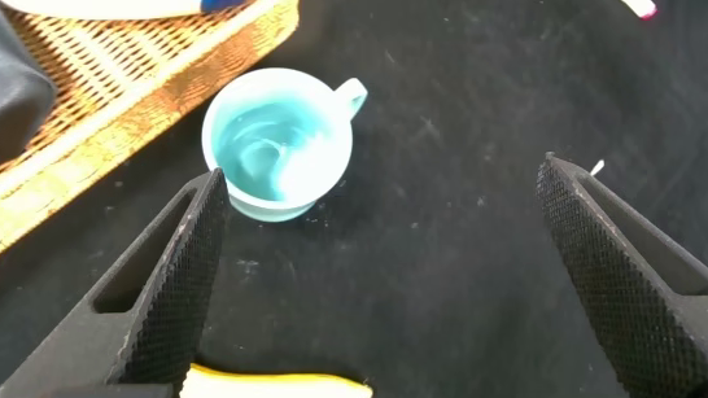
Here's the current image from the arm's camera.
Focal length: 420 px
Depth estimate for point (x=302, y=157), please. Use inches. Answer in a sentence.
Point (x=302, y=157) sits about 12.1 inches away.
how much further is point (x=516, y=227) than point (x=262, y=322) from the cam
Use inches. Answer in a sentence.
It's 2.4 inches farther away.
Kindly provide the distance between point (x=425, y=278) and point (x=414, y=218). Use inches. Answer in a sentence.
It comes to 1.8 inches.
Taking depth into account, what's the distance between point (x=175, y=93) and point (x=301, y=148) in inches? Tell me briefly.
Somewhere around 3.6 inches.
